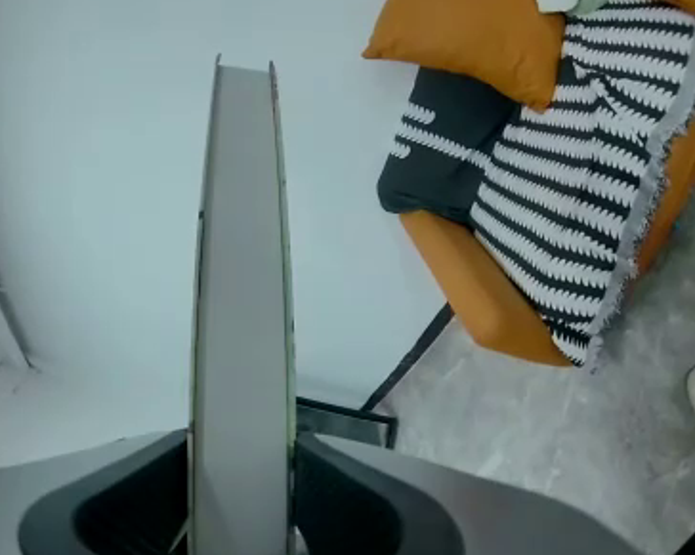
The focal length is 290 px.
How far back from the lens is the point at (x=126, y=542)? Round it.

about 5cm

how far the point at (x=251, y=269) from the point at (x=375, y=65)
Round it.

about 52cm

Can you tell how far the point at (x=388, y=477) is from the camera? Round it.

about 7cm

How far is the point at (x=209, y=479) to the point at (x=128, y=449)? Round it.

about 3cm

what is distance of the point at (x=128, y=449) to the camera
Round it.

about 6cm

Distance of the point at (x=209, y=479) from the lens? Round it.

about 8cm

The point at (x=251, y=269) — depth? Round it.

about 11cm

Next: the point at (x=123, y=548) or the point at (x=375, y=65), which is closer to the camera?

the point at (x=123, y=548)

